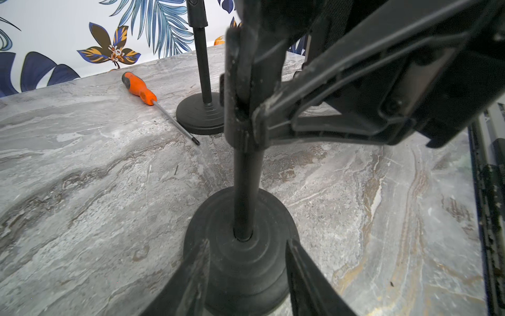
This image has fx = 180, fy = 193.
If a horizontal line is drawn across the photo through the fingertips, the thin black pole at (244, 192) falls above it.
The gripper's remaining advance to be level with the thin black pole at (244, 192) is 2.3 cm.
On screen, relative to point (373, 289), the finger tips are higher.
